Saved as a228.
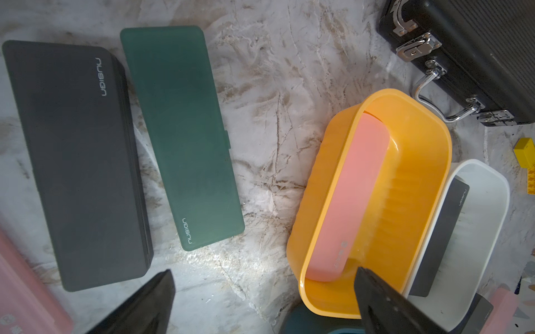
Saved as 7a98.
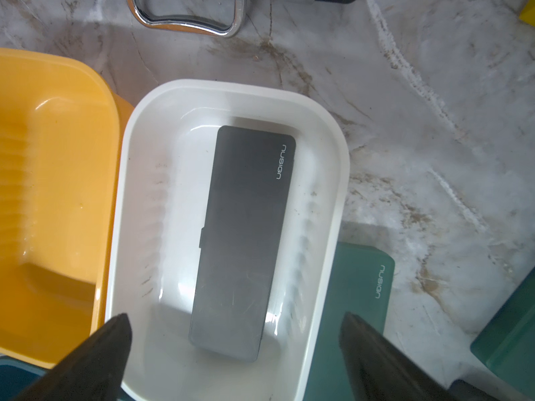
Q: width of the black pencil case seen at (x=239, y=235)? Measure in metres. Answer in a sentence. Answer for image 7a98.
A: The real width of the black pencil case seen at (x=239, y=235) is roughly 0.070 meters.
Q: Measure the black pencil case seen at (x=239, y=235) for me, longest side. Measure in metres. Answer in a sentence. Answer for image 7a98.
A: The span of the black pencil case seen at (x=239, y=235) along its longest direction is 0.193 meters.
